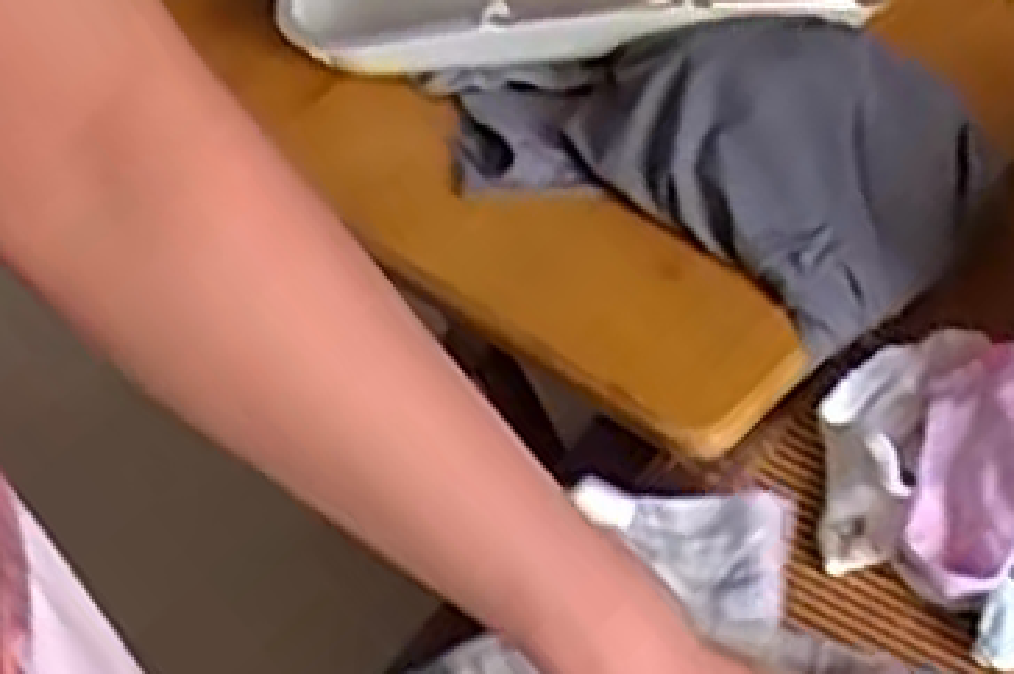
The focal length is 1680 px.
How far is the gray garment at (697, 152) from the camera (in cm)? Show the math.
Edge pixels: (444, 77), (909, 304)
True size ≈ 30.8 cm
Apparent size = √((909 - 444)² + (304 - 77)²) = 517 px
Depth = focal length × true size / apparent size = 1680 × 30.8 / 517 = 100.1 cm
